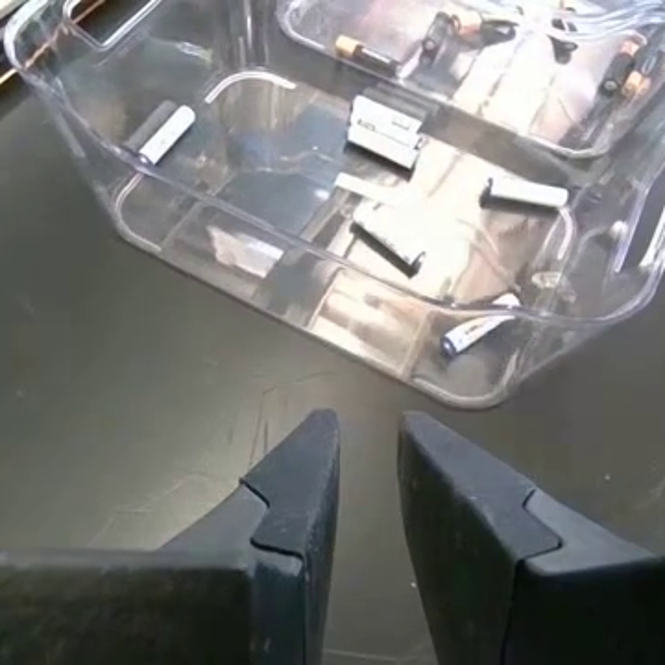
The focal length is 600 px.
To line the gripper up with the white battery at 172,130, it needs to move 8.8 centimetres to the left.
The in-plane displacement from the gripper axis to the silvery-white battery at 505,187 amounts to 9.3 centimetres to the right and 2.2 centimetres up.
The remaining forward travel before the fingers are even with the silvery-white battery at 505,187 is 23.4 centimetres.
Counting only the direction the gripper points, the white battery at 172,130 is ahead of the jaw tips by 25.0 centimetres.
